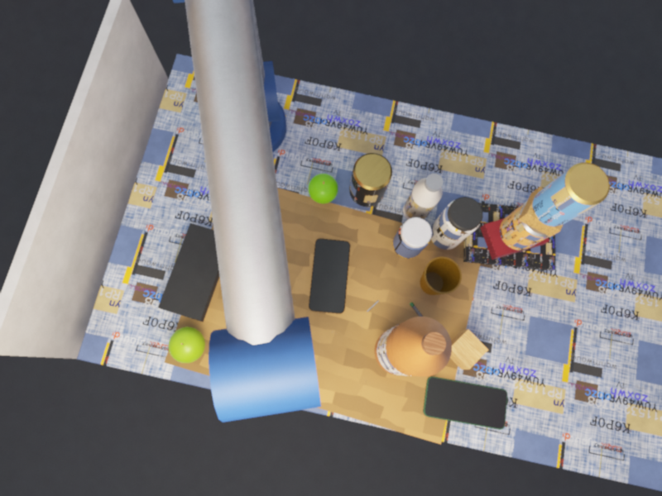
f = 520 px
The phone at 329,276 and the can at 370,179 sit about 8.1 inches from each other.
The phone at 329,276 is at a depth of 39.8 inches.
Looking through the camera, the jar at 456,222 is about 35.3 inches away.
